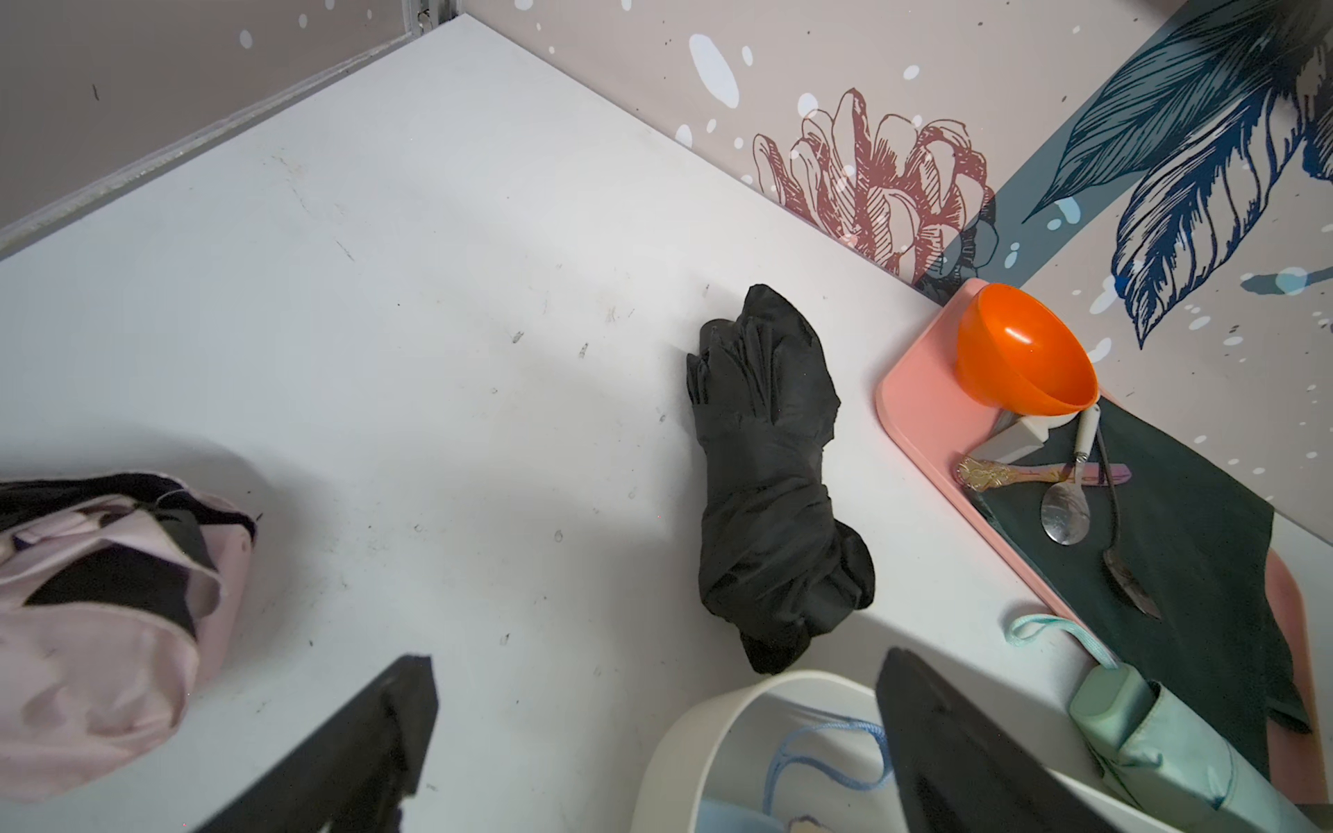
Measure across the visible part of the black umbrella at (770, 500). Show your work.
True size ≈ 16.9 cm
Edge pixels: (734, 322), (801, 653)
Size in pixels = √((801 − 734)² + (653 − 322)²) = 338 px
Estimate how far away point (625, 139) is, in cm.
41.3
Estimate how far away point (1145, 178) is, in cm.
39.5
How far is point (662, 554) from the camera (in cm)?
24.7
